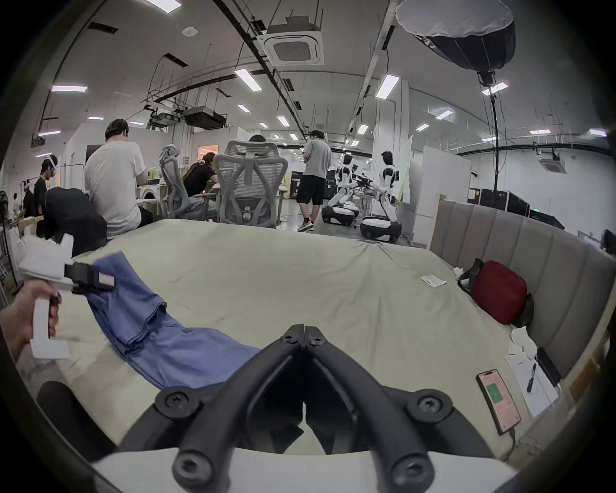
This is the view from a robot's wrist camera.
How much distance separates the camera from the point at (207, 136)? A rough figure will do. Estimated at 5.77 m.
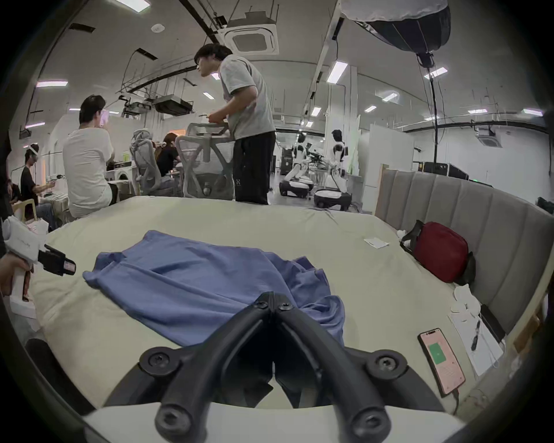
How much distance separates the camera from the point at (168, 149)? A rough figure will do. Estimated at 1.56 m.
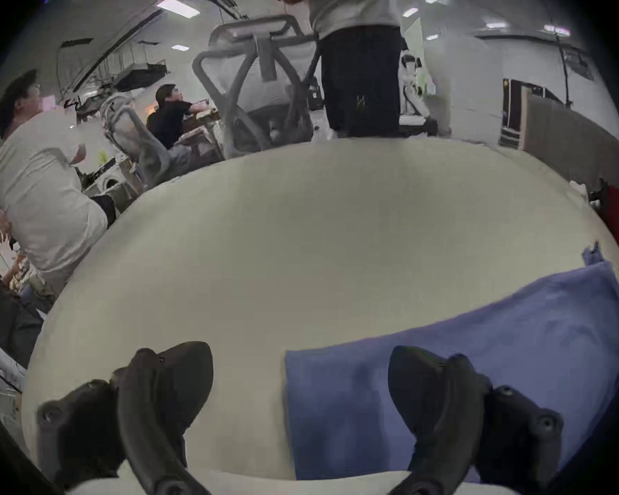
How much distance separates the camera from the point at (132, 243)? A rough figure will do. Estimated at 0.35 m.
